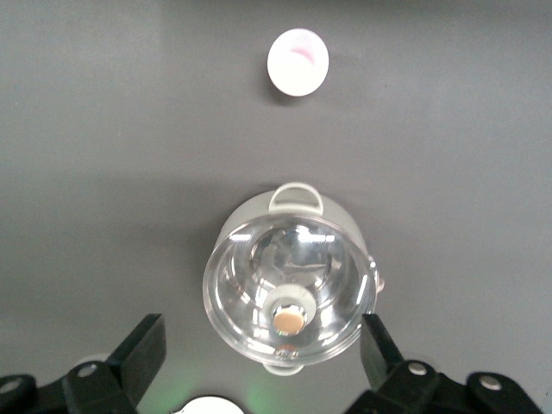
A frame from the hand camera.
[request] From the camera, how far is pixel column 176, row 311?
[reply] Approximately 63.2 centimeters.
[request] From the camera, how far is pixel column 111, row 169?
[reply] Approximately 55.0 centimeters.
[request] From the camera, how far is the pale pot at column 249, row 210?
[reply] Approximately 47.6 centimeters.
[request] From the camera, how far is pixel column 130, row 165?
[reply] Approximately 54.6 centimeters.
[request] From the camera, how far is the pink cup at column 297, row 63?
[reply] Approximately 48.4 centimeters.
